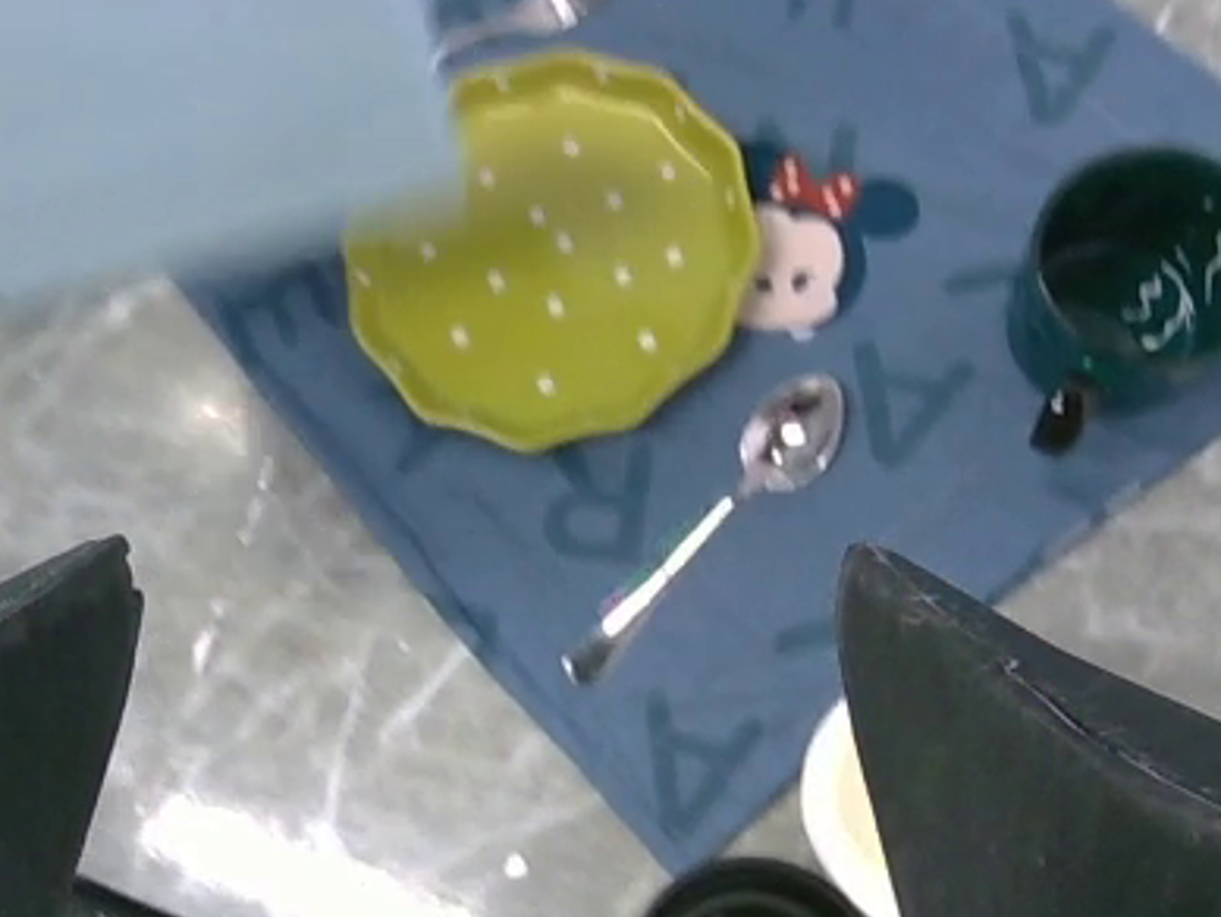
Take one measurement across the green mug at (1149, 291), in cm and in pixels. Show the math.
Actual size ≈ 9.3 cm
Opposite edges: (1073, 176), (1197, 365)
Size in the image = √((1197 - 1073)² + (365 - 176)²) = 226 px
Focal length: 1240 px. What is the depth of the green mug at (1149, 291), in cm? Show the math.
Distance from the camera = focal length · actual size / size in the image = 1240 · 9.3 / 226 = 51.0 cm
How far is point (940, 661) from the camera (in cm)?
11.2
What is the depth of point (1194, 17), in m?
0.569
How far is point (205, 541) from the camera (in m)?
0.600
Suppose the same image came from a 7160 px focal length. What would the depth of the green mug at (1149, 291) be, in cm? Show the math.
Distance from the camera = focal length · actual size / size in the image = 7160 · 9.3 / 226 = 294.6 cm
